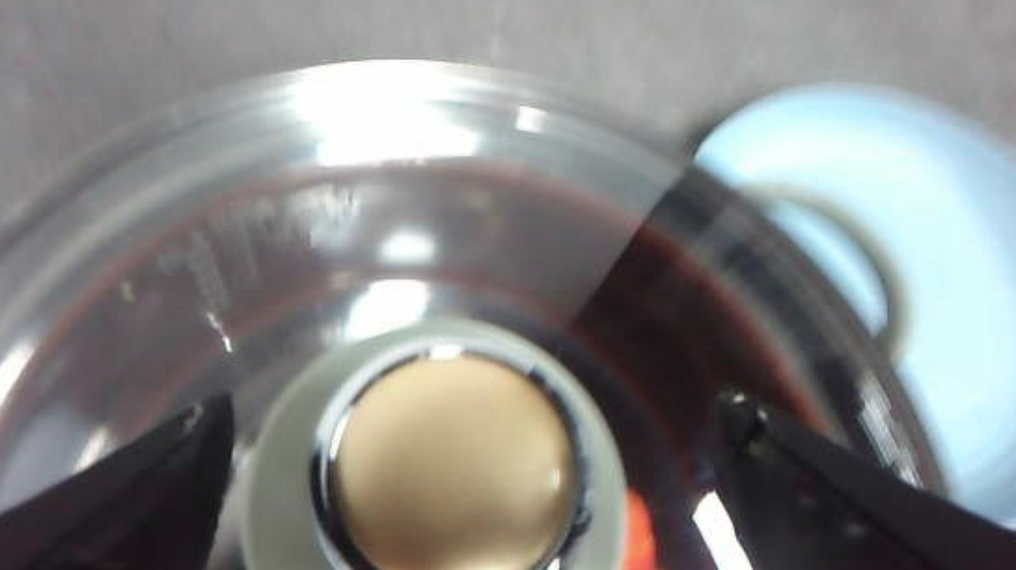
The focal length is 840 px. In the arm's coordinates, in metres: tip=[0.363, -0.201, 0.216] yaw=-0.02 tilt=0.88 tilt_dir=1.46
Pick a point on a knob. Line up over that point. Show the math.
Knob: at (453, 479)
Spot straight below the gripper: (470, 430)
Offset right in the picture ≈ -0.003 m
Offset up in the picture ≈ -0.008 m
Picture right, in the arm's axes = (cos(yaw), sin(yaw)) = (cos(-0.02), sin(-0.02)) = (1.000, -0.020)
Picture up, in the arm's axes = (-sin(yaw), cos(yaw)) = (0.020, 1.000)
Move = offset right × picture right + offset up × picture up = -0.003 × (1.000, -0.020) + (-0.008) × (0.020, 1.000) = (-0.003, -0.008) m
Goal = tip + move = (0.363, -0.201) + (-0.003, -0.008) = (0.360, -0.209) m
Distance to move = √((-0.003)² + (-0.008)²) = 0.009 m
Lined up to begin with (within 0.02 m)? 0.009 < 0.02, so yes
